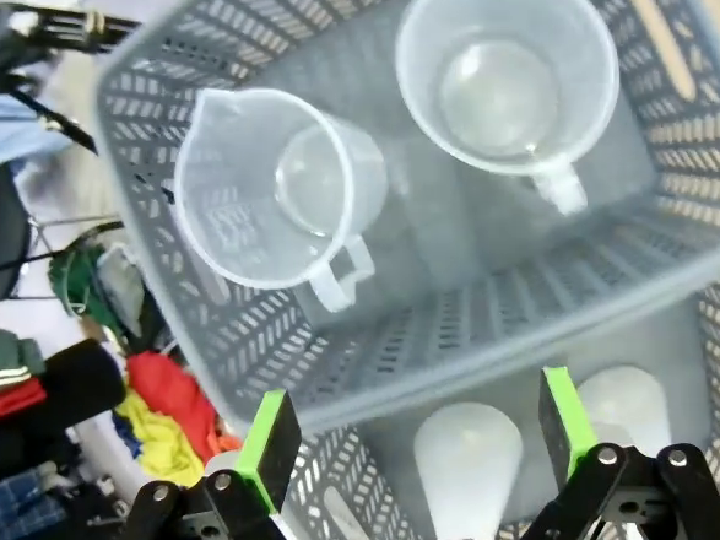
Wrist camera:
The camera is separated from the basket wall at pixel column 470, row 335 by 21.4 cm.
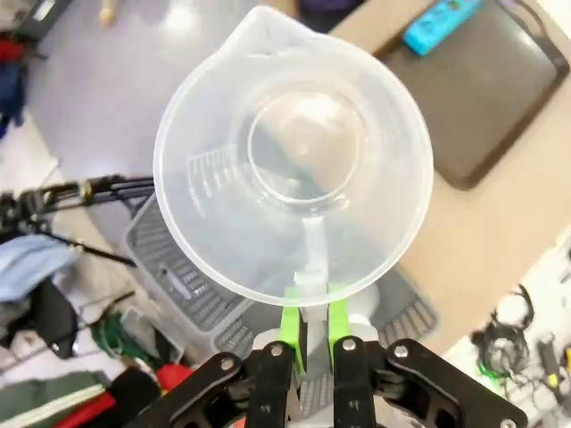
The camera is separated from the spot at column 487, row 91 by 48.0 cm.
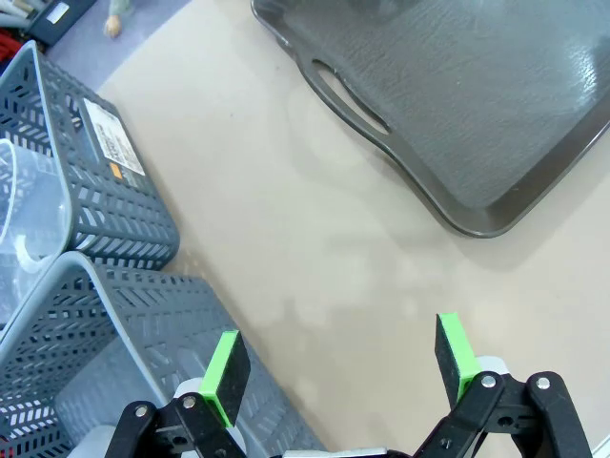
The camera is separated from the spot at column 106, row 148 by 23.9 cm.
